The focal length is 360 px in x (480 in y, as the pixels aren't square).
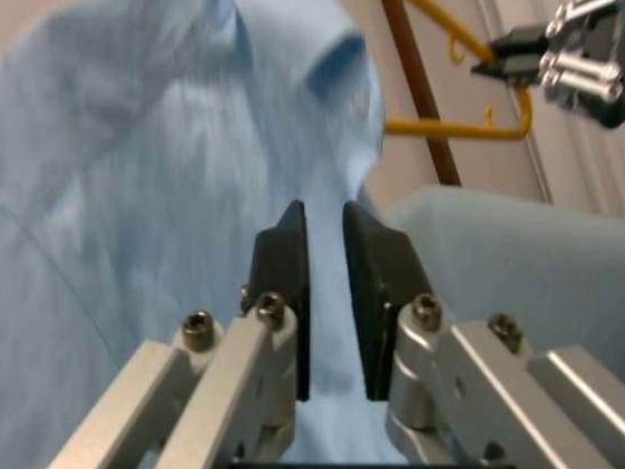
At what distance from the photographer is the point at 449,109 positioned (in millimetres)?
1056

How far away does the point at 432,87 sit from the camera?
1036 mm

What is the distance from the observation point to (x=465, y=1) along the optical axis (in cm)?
115.9

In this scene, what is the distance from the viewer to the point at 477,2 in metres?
1.182

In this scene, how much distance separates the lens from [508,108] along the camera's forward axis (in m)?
1.165

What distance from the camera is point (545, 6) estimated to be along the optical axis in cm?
102.4

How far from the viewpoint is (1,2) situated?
587 mm

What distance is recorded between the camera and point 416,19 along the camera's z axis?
1019mm

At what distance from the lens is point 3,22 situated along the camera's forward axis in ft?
1.925
